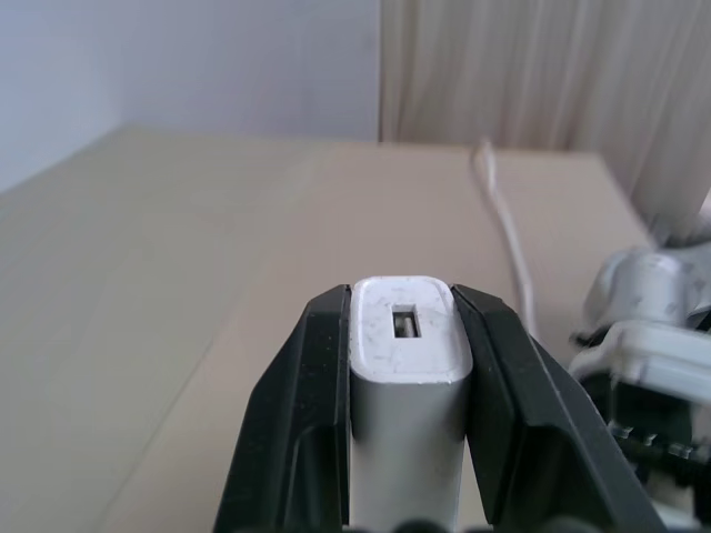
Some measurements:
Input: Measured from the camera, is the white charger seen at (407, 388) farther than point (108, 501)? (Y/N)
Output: N.
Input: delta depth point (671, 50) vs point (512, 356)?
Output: About 127.4 centimeters.
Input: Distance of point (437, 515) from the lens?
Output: About 8.8 centimeters.
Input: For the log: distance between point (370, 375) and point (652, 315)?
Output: About 25.3 centimeters.
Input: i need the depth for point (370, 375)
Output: About 7.3 centimeters.
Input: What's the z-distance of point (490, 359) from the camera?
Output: About 6.9 centimeters.
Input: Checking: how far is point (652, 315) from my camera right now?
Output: About 25.7 centimeters.
